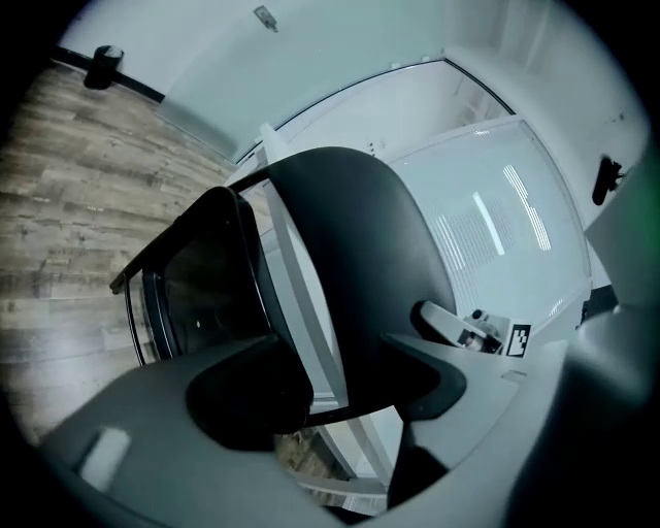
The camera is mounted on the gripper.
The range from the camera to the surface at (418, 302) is 0.20 metres.
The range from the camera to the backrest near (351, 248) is 0.22 metres.
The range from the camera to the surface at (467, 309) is 0.61 metres.
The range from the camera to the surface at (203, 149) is 0.94 metres.
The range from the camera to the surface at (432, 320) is 0.17 metres.
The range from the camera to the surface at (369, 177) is 0.21 metres.
